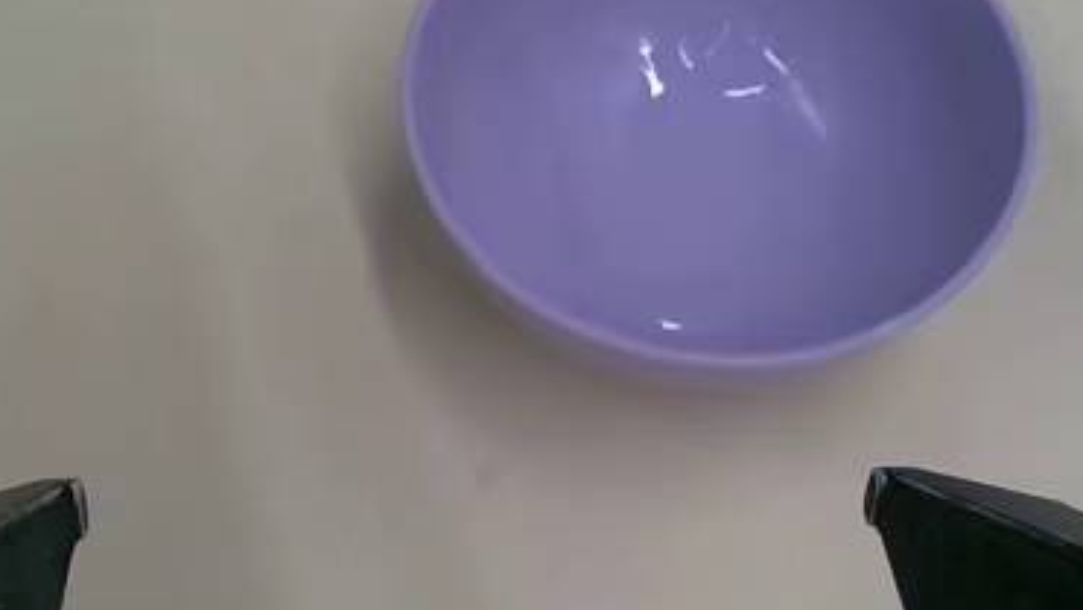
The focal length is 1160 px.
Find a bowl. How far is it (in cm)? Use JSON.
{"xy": [722, 97], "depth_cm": 27.8}
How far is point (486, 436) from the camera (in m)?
0.261
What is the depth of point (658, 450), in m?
0.256
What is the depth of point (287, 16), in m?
0.308
